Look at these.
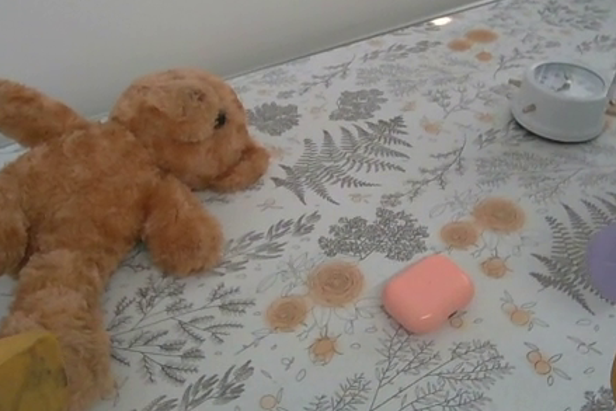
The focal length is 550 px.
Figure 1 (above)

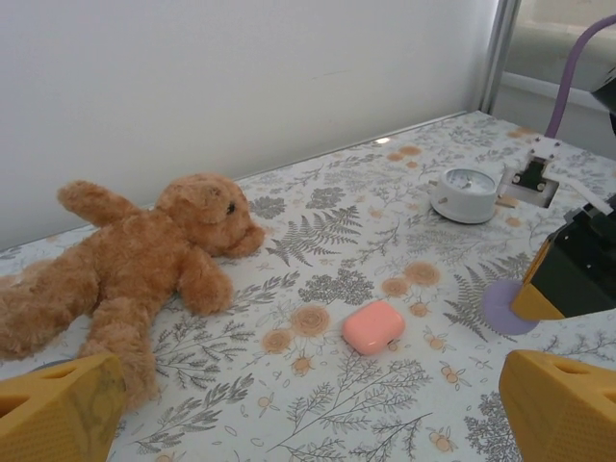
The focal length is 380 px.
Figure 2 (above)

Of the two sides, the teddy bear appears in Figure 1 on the left.
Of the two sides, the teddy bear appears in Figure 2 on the left.
